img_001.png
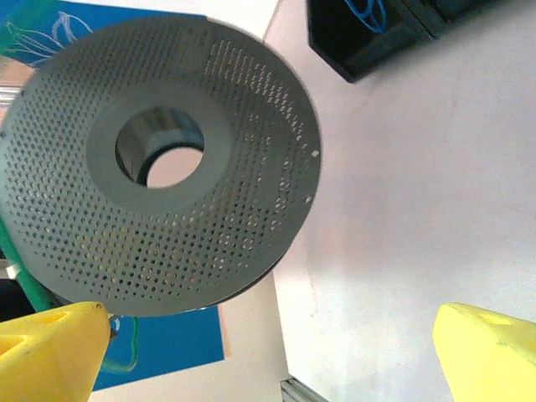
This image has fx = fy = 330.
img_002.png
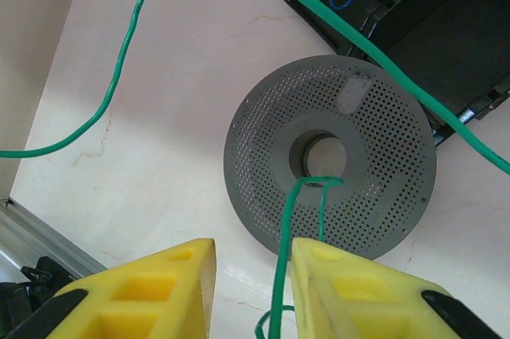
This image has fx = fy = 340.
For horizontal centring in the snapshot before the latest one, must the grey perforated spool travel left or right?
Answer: right
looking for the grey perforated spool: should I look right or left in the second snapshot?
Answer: right
